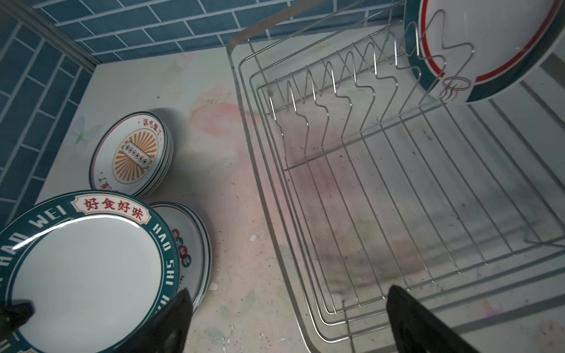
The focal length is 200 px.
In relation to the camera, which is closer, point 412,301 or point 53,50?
point 412,301

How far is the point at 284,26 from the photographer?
450 millimetres

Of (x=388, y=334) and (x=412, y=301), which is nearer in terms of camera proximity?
(x=412, y=301)

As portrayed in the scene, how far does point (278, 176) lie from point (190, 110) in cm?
26.3

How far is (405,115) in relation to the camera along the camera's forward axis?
324 mm

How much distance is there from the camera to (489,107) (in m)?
0.298

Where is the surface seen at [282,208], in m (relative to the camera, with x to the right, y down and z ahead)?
(-0.008, 0.037, 0.328)

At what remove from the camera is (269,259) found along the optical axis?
1.017 feet

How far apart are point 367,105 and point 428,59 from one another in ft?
0.313

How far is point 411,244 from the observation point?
0.271 m

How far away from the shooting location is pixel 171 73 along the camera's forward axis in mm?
489

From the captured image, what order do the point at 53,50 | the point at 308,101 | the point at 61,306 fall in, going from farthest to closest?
the point at 53,50, the point at 308,101, the point at 61,306

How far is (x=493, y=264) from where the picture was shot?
9.64 inches

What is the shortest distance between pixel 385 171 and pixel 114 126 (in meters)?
0.534

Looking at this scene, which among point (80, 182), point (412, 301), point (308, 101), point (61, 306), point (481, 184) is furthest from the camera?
point (80, 182)

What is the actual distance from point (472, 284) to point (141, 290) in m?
0.404

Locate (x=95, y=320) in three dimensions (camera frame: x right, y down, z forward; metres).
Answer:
(-0.226, 0.148, 0.232)

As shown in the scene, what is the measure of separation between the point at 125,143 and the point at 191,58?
0.803 ft

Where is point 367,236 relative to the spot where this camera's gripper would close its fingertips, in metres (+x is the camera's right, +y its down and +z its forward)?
(0.118, 0.019, 0.192)

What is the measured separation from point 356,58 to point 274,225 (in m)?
0.330

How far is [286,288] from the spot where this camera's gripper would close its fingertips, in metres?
0.219

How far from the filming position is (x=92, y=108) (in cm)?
52.2

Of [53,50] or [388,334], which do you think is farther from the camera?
[53,50]

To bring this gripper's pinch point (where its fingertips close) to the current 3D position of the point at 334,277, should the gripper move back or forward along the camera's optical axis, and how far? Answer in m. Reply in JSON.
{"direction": "forward", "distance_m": 0.188}

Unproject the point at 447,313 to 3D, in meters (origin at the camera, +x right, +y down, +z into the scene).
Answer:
(0.196, 0.147, 0.243)

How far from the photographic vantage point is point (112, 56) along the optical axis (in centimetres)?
58.4

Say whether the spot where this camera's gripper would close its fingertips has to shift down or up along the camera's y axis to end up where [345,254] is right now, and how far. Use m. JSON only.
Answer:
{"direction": "down", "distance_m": 0.044}
